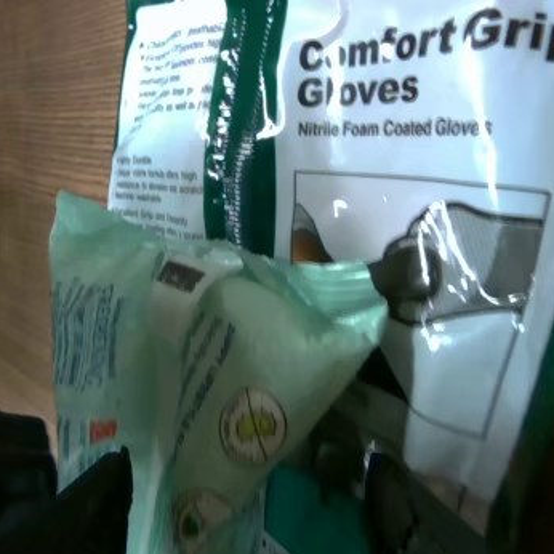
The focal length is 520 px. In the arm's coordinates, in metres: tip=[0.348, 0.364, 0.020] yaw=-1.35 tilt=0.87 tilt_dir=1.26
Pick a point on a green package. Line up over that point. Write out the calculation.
Green package: at (215, 338)
Spot straight below the gripper: (246, 477)
Offset right in the picture ≈ 0.001 m
Offset up in the picture ≈ 0.025 m
Picture right, in the arm's axes = (cos(yaw), sin(yaw)) = (cos(-1.35), sin(-1.35)) = (0.219, -0.976)
Picture up, in the arm's axes = (-sin(yaw), cos(yaw)) = (0.976, 0.219)
Move = offset right × picture right + offset up × picture up = 0.001 × (0.219, -0.976) + 0.025 × (0.976, 0.219) = (0.025, 0.004) m
Target = tip + move = (0.348, 0.364) + (0.025, 0.004) = (0.373, 0.368) m
Distance to move = √(0.025² + 0.004²) = 0.025 m
Already lined up (within 0.02 m)? 0.025 ≥ 0.02, so no
